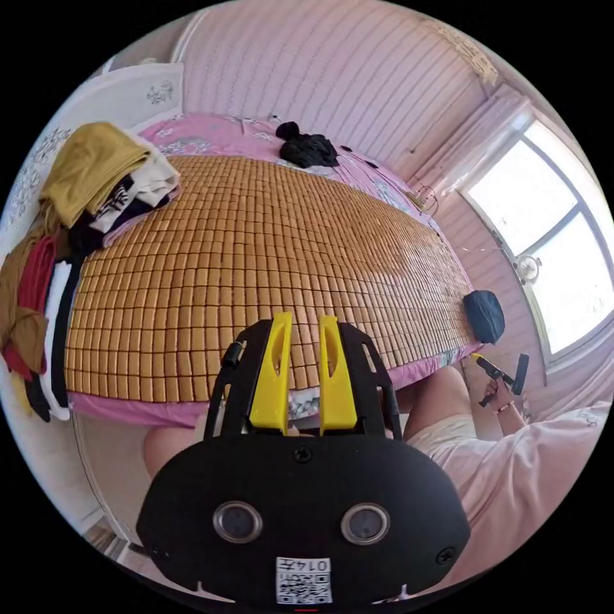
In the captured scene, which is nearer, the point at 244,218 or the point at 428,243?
the point at 244,218

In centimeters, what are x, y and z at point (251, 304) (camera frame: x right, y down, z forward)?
(-11.4, -1.9, 34.4)

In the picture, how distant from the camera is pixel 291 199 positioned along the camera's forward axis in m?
0.545

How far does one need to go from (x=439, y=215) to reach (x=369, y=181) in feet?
4.431

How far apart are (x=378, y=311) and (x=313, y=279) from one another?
203mm

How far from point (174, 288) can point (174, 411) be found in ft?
0.750

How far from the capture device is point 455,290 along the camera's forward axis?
826 millimetres

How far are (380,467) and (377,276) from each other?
1.840ft

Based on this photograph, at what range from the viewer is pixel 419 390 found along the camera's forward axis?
0.519 m

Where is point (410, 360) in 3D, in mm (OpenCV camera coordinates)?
(289, 133, 459)

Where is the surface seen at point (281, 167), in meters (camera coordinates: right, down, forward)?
(-0.124, -0.644, 0.638)

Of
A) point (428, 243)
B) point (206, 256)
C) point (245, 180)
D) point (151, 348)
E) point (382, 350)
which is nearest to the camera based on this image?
point (151, 348)

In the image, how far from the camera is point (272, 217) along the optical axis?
0.470 m

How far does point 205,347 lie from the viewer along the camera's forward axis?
27.8 centimetres

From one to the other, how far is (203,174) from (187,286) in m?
0.487

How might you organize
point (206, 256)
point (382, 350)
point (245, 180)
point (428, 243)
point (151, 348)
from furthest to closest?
point (428, 243) > point (245, 180) > point (382, 350) > point (206, 256) > point (151, 348)

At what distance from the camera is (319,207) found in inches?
23.15

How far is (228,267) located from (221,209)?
0.210 meters

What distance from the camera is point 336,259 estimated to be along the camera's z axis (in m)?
0.498

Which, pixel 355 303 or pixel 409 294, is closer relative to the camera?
pixel 355 303

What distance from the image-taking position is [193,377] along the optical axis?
0.251 m

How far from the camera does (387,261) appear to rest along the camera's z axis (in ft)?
2.019

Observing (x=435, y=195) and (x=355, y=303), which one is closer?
(x=355, y=303)
